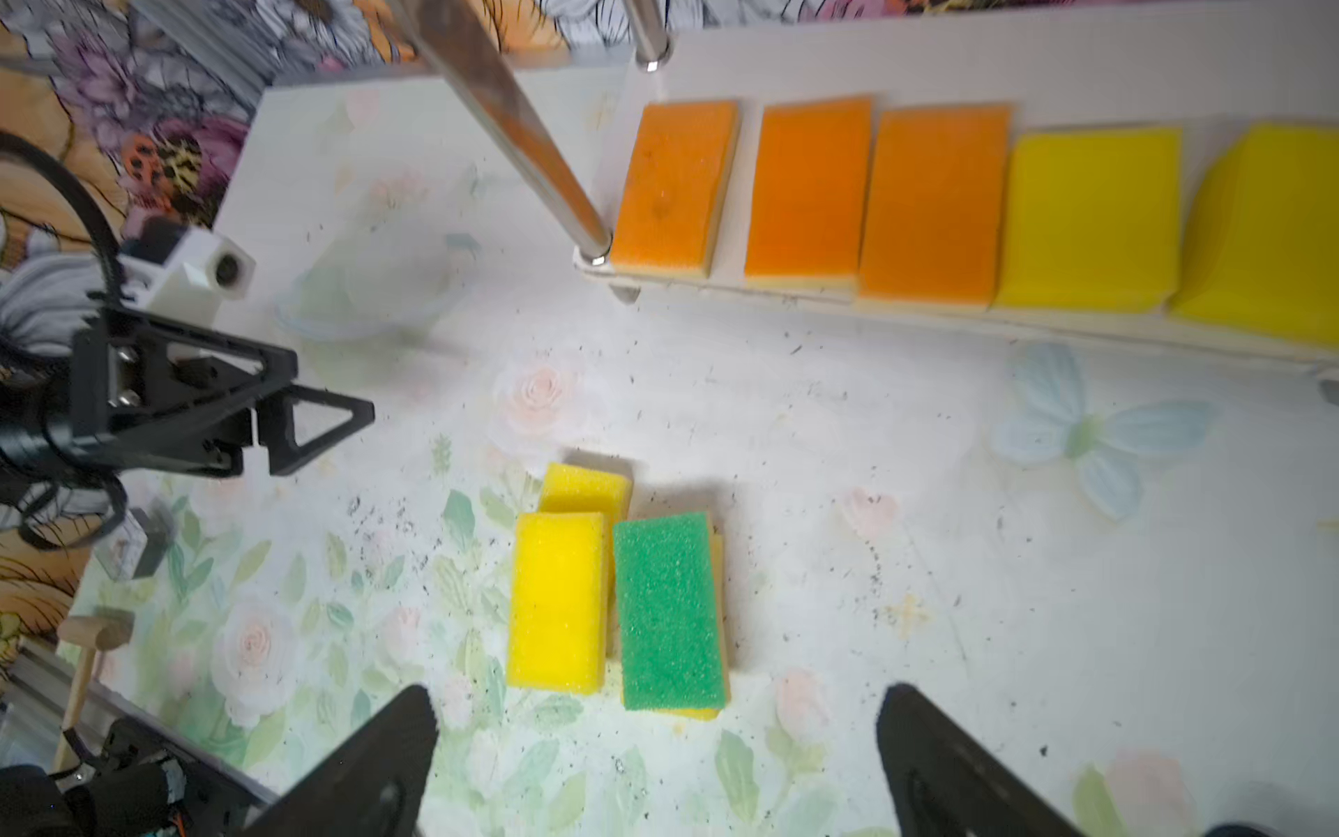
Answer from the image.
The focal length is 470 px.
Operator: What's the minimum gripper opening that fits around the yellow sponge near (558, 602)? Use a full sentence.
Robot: The span of the yellow sponge near (558, 602) from edge to edge is 7.4cm.
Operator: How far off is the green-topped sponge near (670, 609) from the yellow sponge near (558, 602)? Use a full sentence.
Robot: In the real scene, the yellow sponge near (558, 602) and the green-topped sponge near (670, 609) are separated by 8.2cm, point to point.
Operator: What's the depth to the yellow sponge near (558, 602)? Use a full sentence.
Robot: The yellow sponge near (558, 602) has a depth from the camera of 33.5cm.
